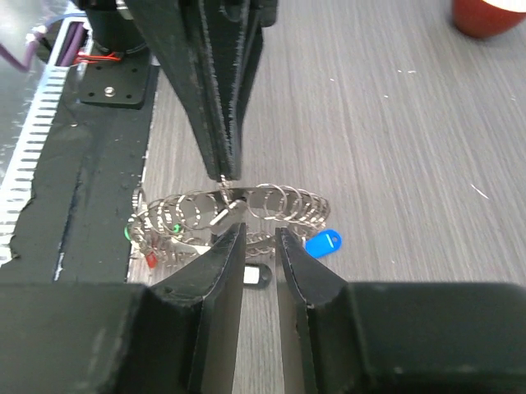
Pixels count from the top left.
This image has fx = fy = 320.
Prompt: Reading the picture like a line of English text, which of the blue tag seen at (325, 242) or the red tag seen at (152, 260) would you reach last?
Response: The blue tag.

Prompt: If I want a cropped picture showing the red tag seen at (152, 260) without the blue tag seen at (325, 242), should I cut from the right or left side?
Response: Right.

